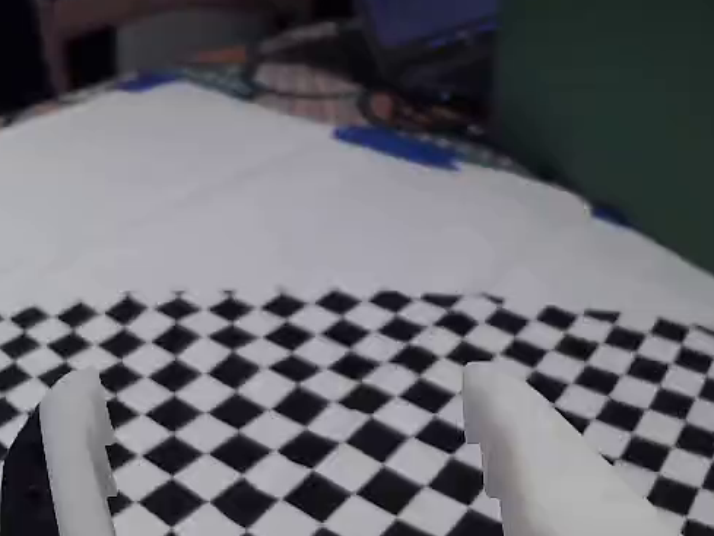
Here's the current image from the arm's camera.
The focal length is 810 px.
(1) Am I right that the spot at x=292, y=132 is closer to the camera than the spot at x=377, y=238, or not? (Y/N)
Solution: N
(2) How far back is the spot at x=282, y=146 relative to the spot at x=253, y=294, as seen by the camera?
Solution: Roughly 19.5 centimeters
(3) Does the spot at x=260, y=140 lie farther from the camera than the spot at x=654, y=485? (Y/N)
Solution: Y
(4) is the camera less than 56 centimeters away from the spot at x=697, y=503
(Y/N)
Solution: Y
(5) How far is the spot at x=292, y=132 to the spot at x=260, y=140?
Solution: Roughly 3.1 centimeters
